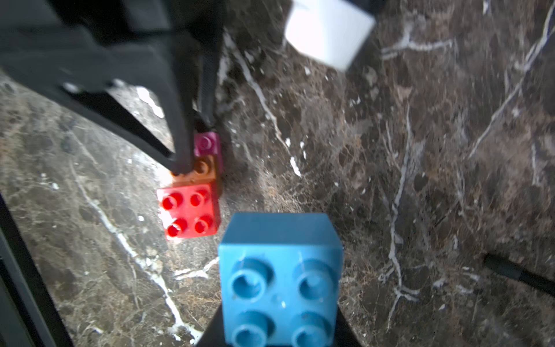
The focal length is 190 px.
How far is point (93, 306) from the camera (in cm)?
18.4
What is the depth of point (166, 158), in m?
0.116
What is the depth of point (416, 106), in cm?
18.7
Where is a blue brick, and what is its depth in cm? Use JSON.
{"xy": [280, 252], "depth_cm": 5.1}
